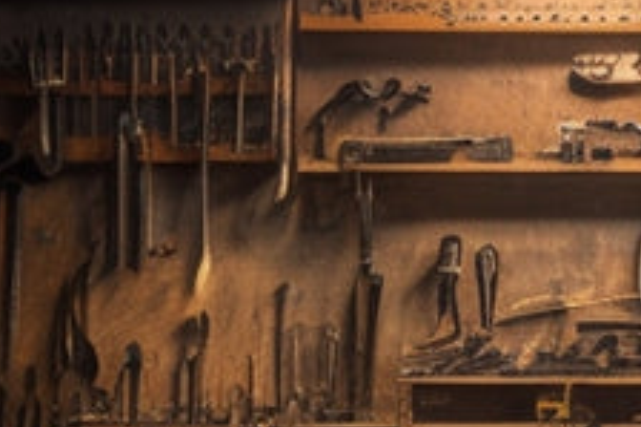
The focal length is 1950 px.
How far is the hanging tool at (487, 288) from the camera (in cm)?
643.0
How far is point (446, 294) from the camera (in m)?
6.41
